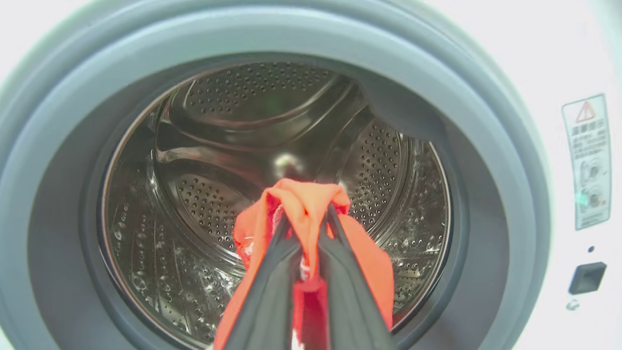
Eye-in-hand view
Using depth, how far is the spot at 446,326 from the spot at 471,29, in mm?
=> Around 193 mm.
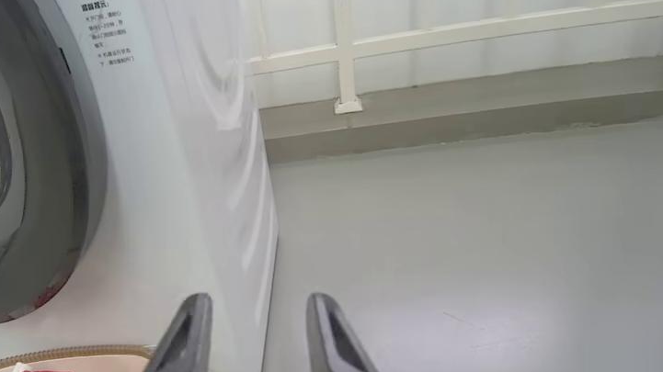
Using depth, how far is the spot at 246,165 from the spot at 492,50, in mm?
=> Around 926 mm.
